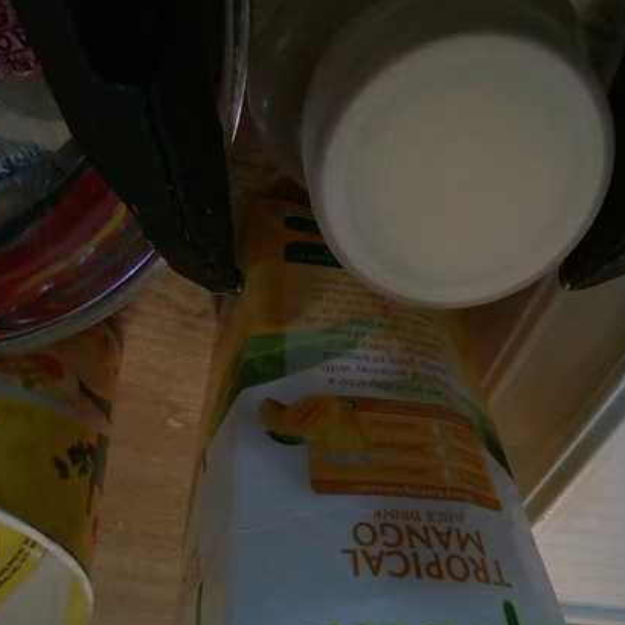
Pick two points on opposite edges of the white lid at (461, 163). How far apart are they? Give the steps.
True size: about 4.1 cm
Edge pixels: (369, 9), (531, 280)
Size in pixels = sqrt((531 - 369)^2 + (280 - 9)^2) = 316 px
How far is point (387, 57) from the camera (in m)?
0.067
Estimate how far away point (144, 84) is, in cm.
6.3
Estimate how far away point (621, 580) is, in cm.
20.4
